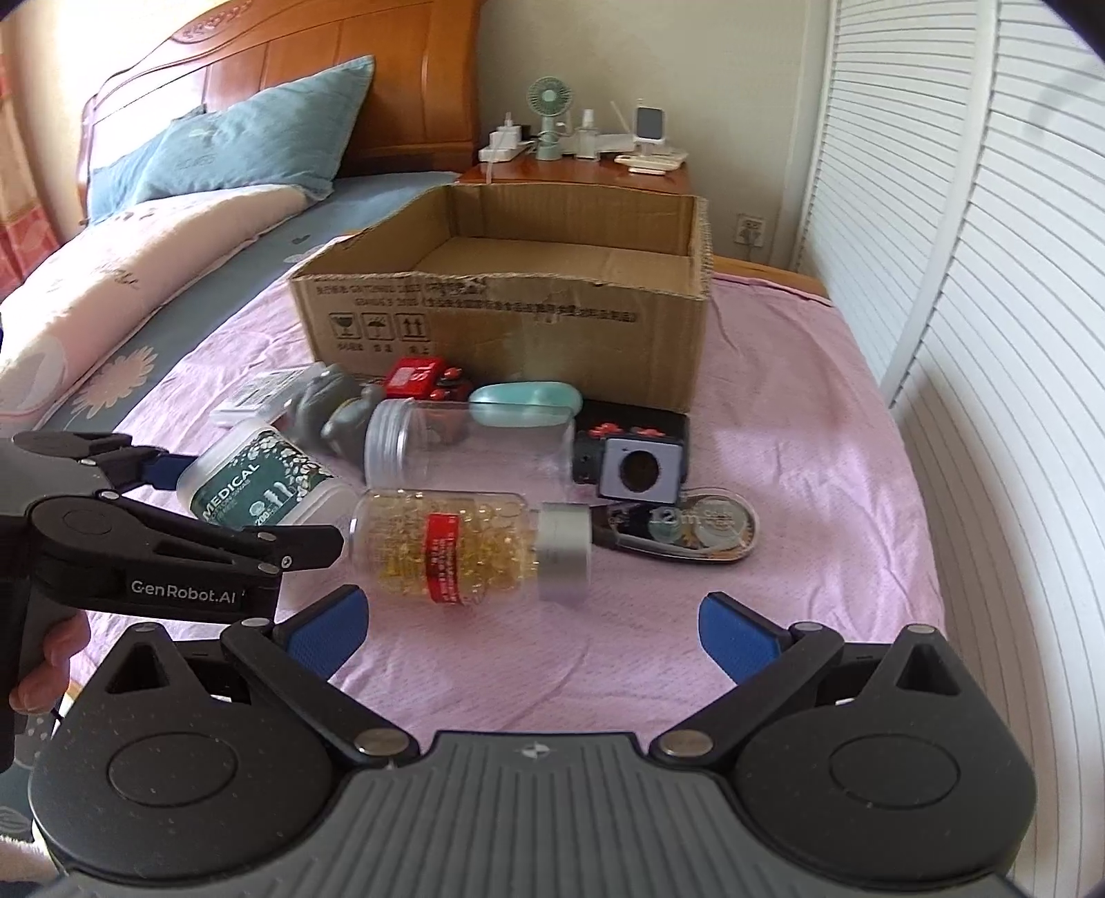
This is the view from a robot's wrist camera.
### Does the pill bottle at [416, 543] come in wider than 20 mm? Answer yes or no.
yes

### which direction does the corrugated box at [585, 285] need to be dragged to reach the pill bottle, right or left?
left

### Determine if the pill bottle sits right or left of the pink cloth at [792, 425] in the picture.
left

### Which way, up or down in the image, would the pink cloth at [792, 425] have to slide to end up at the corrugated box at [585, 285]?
up

